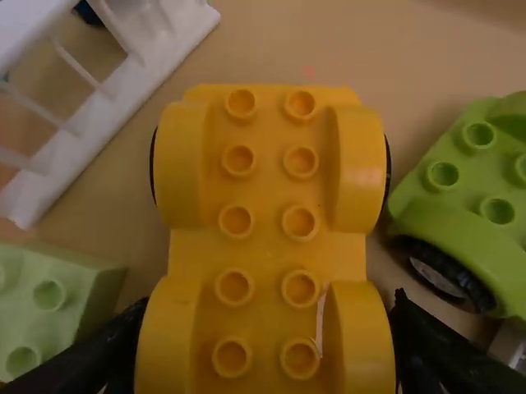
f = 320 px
Does the ray from the fingers go within 30 mm of the yellow curved block at (269, 172)? (Y/N)
=> N.
Need to align with the pale green block at (59, 295): what's my horizontal and vertical correction?
=> 54 mm to the left / 15 mm up.
